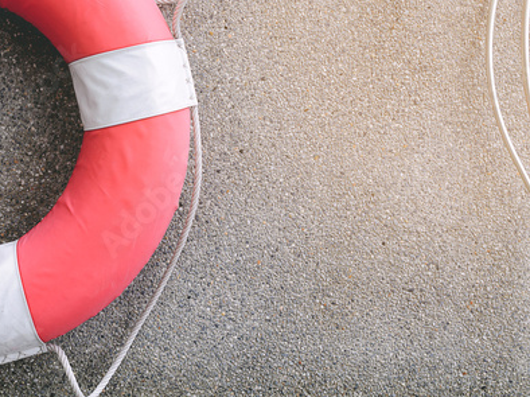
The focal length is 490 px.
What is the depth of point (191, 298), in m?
0.919
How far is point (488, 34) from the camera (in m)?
0.935
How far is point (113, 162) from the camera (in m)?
0.738
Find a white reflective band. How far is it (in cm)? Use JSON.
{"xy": [132, 84], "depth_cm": 72.4}
